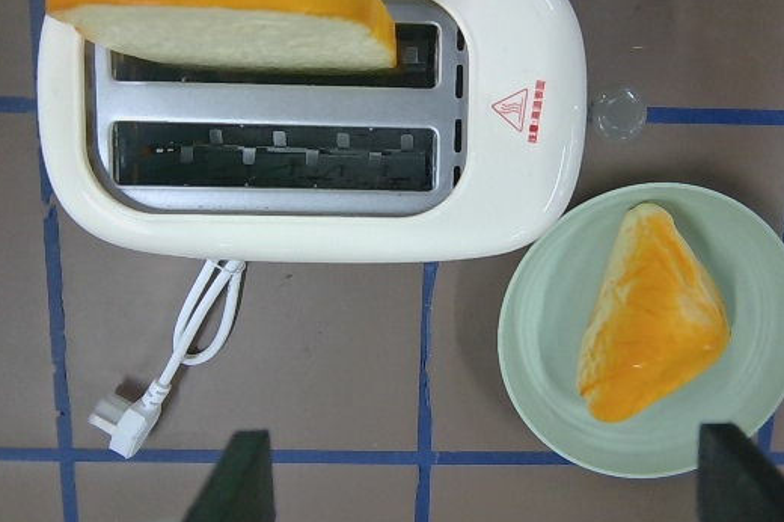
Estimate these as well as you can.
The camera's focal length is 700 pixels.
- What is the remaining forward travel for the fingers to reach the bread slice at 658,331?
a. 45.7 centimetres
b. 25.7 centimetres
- b
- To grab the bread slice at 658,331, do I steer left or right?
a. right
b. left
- a
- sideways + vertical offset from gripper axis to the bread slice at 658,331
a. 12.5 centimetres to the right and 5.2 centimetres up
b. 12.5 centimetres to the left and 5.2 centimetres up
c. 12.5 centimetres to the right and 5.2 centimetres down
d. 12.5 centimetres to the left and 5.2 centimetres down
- c
